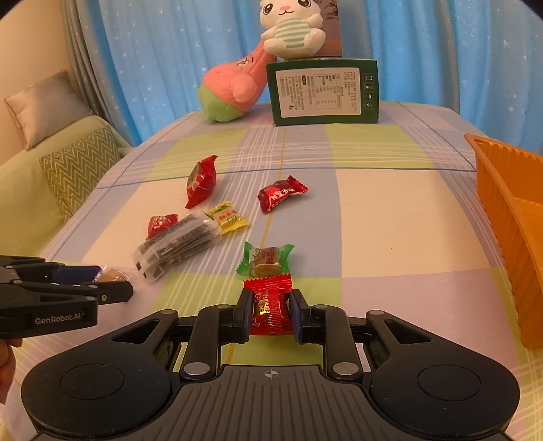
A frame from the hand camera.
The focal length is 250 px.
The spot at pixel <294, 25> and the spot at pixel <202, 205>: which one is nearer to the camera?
spot at pixel <202, 205>

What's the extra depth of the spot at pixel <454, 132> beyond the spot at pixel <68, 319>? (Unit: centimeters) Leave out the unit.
27.8

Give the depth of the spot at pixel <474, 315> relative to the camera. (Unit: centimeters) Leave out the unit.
14.0

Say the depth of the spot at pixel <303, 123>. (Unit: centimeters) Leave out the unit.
44.7

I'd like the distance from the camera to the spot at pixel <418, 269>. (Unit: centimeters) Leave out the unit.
18.3

